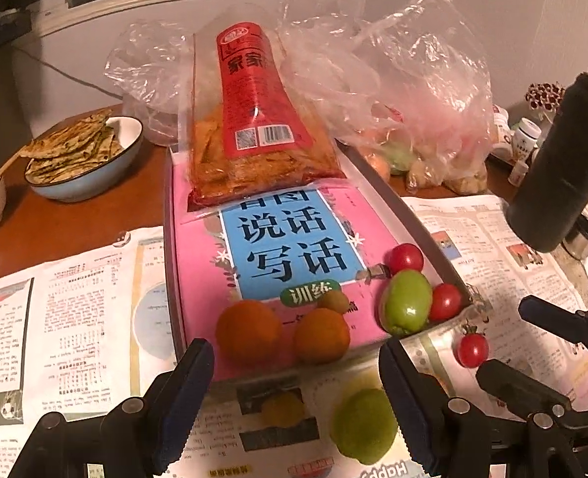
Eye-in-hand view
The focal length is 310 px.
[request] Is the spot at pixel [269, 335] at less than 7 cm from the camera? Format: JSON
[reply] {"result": false}
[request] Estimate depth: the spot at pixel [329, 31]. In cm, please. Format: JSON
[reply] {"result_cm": 31.6}
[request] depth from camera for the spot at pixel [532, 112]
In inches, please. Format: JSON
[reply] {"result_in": 20.5}
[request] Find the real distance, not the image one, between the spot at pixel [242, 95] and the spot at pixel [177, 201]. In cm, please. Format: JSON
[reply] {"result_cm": 13.3}
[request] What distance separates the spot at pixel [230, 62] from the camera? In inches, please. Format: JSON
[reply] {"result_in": 11.6}
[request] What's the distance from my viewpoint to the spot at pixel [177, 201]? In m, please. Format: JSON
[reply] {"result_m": 0.314}
